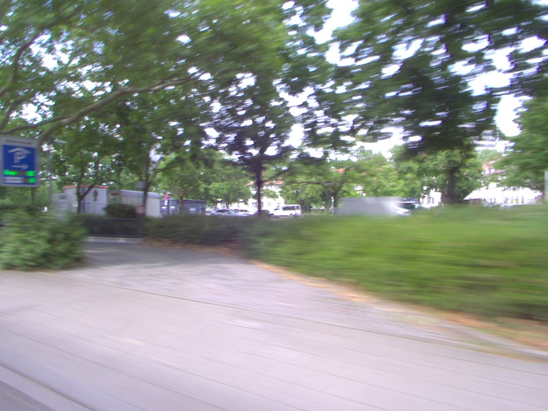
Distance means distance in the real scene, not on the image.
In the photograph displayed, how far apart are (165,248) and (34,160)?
537 centimetres

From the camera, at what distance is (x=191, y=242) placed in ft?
43.8

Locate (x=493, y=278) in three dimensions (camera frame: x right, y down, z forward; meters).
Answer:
(2.59, 0.83, 4.22)

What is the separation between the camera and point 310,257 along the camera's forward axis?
6.95 m

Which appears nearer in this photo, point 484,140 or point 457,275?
point 457,275

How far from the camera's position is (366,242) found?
643 centimetres

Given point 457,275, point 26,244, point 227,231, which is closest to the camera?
point 457,275

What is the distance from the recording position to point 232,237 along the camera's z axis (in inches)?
479

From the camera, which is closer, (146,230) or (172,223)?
(172,223)

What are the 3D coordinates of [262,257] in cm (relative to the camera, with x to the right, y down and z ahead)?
(-32, 134, 916)

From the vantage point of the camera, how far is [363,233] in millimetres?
6458

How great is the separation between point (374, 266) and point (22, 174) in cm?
1147

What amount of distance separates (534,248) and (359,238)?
119 inches

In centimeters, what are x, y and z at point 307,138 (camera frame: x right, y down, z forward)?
(166, -327, 1756)

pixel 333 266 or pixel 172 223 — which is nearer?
pixel 333 266

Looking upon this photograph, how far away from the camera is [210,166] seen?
2456 cm

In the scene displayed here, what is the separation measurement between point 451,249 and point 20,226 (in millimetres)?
9405

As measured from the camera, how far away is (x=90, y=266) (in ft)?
28.6

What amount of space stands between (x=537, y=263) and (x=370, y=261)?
84.7 inches

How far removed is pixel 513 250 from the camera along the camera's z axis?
4.32 metres

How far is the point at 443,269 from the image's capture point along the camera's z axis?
14.8 ft

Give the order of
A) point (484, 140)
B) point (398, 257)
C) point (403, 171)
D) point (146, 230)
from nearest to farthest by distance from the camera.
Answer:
point (398, 257) → point (484, 140) → point (146, 230) → point (403, 171)

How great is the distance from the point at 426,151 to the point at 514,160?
15174mm
